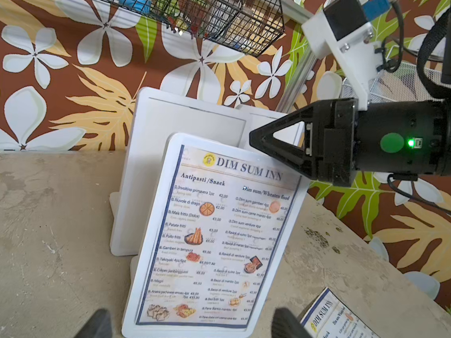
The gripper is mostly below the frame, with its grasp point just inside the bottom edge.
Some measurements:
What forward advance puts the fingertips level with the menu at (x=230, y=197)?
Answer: Moving straight along its axis, the tool tip reaches the level of the menu at (x=230, y=197) after 0.176 m.
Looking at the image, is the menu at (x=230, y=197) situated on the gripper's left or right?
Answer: With the gripper as reference, the menu at (x=230, y=197) sits to the right.
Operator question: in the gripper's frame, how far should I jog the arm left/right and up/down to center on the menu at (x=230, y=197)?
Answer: To center the menu at (x=230, y=197) on the tool axis, the gripper moves 0.037 m to the right and 0.062 m down.
